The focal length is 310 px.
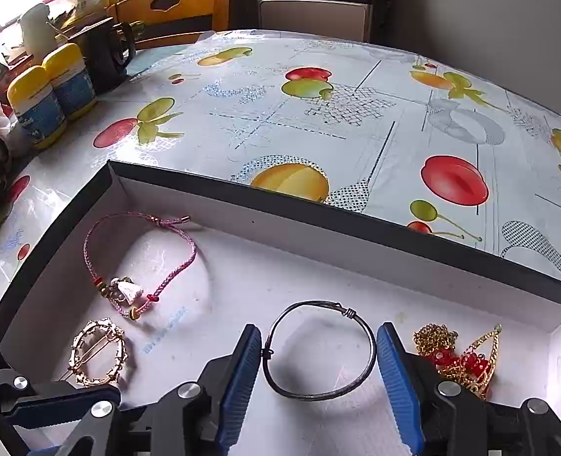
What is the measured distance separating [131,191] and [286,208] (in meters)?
0.113

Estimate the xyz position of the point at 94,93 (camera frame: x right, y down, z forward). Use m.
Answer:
(-0.272, -0.199, 0.352)

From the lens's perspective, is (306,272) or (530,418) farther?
(306,272)

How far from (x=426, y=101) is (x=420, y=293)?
236mm

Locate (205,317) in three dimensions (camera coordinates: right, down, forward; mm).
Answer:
(-37, 43, 142)

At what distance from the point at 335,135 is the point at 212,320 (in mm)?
173

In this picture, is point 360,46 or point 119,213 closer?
point 119,213

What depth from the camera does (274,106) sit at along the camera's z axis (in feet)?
0.915

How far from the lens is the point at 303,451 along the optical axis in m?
0.099

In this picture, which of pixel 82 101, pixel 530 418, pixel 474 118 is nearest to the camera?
pixel 530 418

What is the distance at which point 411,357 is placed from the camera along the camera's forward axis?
86 mm

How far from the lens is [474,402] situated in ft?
0.191

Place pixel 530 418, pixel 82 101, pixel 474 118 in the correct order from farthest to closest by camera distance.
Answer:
pixel 82 101, pixel 474 118, pixel 530 418

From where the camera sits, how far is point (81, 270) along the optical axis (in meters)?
0.167

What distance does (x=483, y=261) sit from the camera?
0.109 metres

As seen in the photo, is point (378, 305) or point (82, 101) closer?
point (378, 305)

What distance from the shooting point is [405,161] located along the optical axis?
0.212 m

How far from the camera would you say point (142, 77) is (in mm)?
396

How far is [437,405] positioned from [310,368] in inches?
2.64

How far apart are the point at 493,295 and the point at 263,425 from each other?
121 millimetres

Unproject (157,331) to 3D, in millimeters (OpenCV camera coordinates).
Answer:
(-64, 50, 139)

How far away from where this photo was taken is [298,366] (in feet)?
0.404

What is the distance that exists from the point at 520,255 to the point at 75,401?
0.257 m
